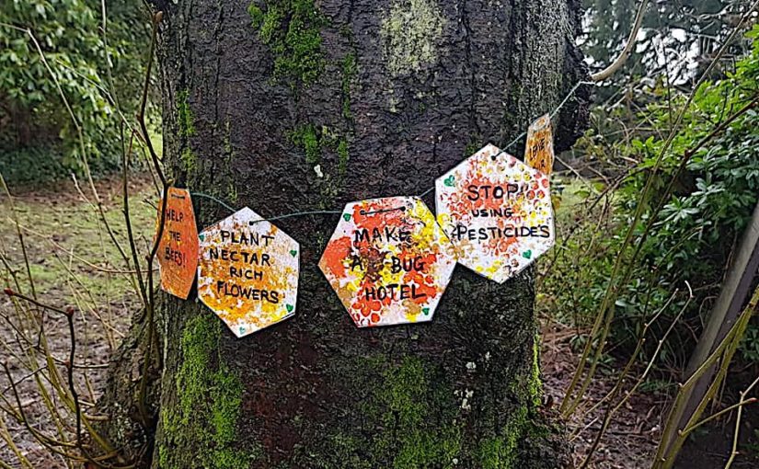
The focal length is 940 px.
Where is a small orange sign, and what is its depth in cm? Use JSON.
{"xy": [178, 244], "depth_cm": 147.4}
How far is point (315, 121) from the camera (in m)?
1.32
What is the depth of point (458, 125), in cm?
133.1
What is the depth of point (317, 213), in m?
1.34
